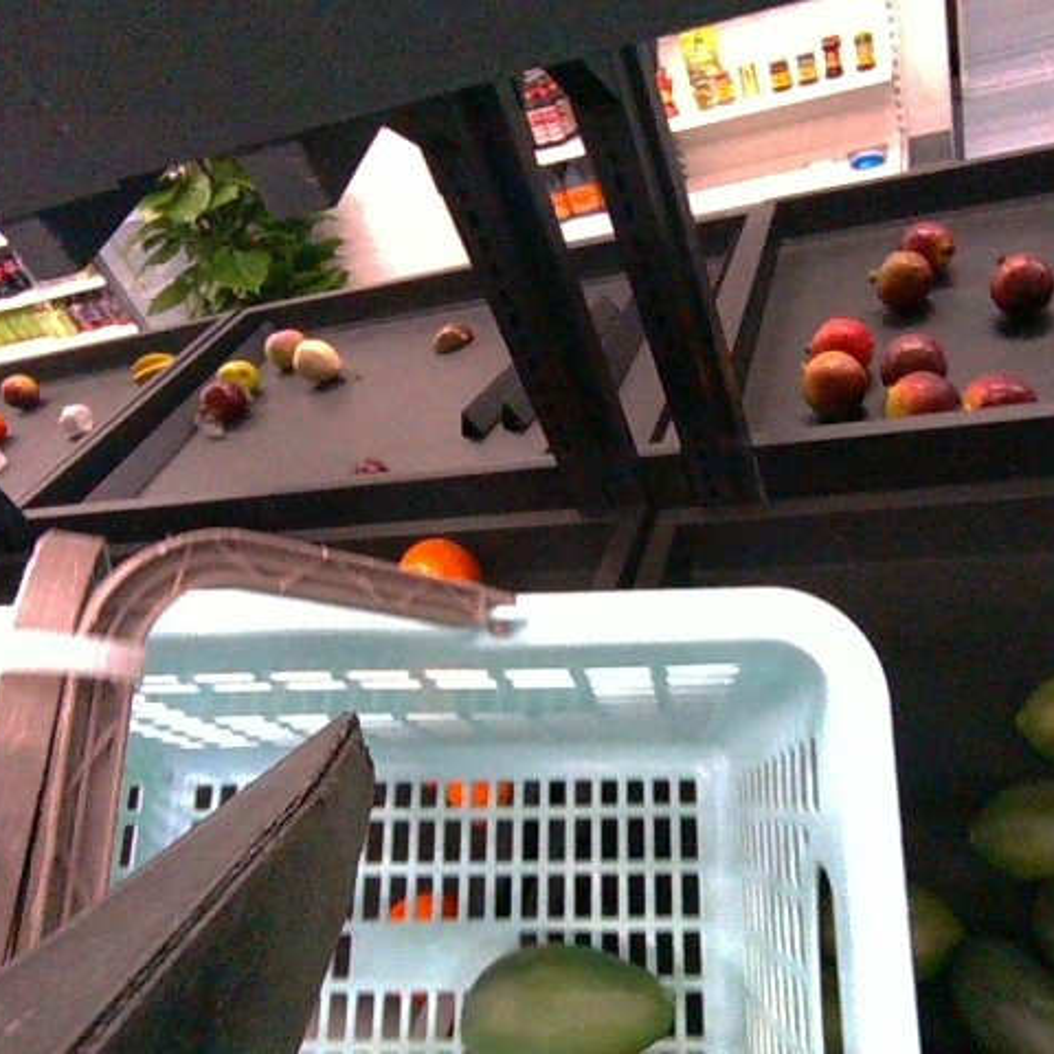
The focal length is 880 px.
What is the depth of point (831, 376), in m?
0.987
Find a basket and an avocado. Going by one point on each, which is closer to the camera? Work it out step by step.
Basket: at (596, 626), depth: about 28.8 cm
Avocado: at (567, 1000), depth: about 40.3 cm
Comparison: 28.8 < 40.3
Closer: basket
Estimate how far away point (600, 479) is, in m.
0.856
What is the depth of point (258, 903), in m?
0.076
